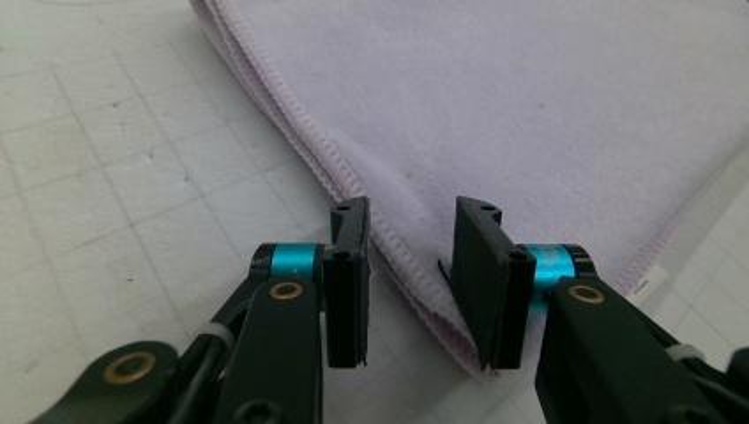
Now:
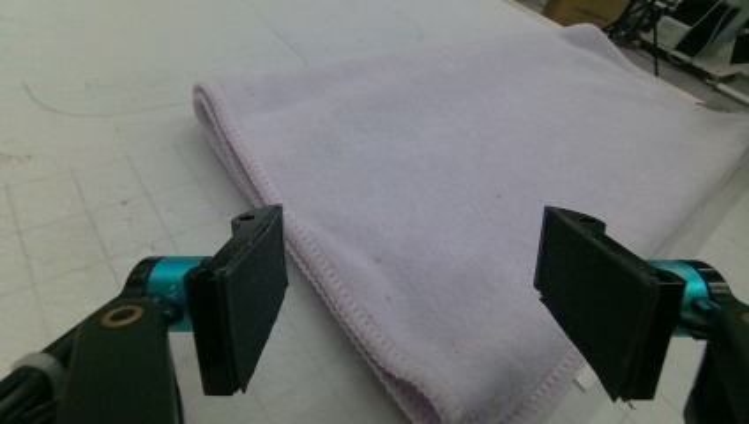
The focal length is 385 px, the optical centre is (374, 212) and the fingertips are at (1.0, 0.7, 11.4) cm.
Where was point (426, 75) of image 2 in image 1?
out of view
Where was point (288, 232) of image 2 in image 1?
[307, 140]
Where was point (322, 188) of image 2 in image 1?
[339, 91]
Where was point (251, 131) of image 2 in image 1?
[259, 24]
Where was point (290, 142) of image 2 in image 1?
[305, 38]
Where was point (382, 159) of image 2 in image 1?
[406, 62]
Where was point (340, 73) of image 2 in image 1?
out of view
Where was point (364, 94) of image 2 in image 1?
out of view
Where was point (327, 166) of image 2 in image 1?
[349, 66]
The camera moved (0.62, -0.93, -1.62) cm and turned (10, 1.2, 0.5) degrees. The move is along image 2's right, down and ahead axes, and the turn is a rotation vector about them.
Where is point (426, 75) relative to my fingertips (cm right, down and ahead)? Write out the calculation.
Match in image 1: out of view, so can't triangulate
Depth ≈ 23.6 cm
Right of the camera = (x - centre x) × depth / focal length = (426 - 374) × 23.6 / 385 = 3.2 cm
Down from the camera = (y - centre y) × depth / focal length = (75 - 212) × 23.6 / 385 = -8.4 cm
From the fingertips = (right, down, depth) - fingertips = (3.2, -8.4, 23.6) - (1.0, 0.7, 11.4) = (2.2, -9.1, 12.2) cm
Between the fingers? no
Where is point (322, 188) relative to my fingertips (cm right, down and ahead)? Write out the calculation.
Match in image 1: (339, 91)
Lens distortion: small
With the camera's turn undone = (339, 91) rotated by (-10, -1.2, -0.5) degrees = (332, 162)
Disparity in y = 162 - 188 = -26 px
Pixels from centre = 162 - 212 = -50 px
Depth = (focal length × move down - pixels from centre × move ahead) / disparity = (385 × (-0.93) - (-50) × (-1.62)) / (-26) = (-358.05 - 81) / (-26) = -439.05 / (-26) = 16.9 cm
Right of the camera = (x - centre x) × depth / focal length = (322 - 374) × 16.9 / 385 = -2.3 cm
Down from the camera = (y - centre y) × depth / focal length = (188 - 212) × 16.9 / 385 = -1.1 cm
From the fingertips = (right, down, depth) - fingertips = (-2.3, -1.1, 16.9) - (1.0, 0.7, 11.4) = (-3.3, -1.8, 5.5) cm
Between the fingers? no
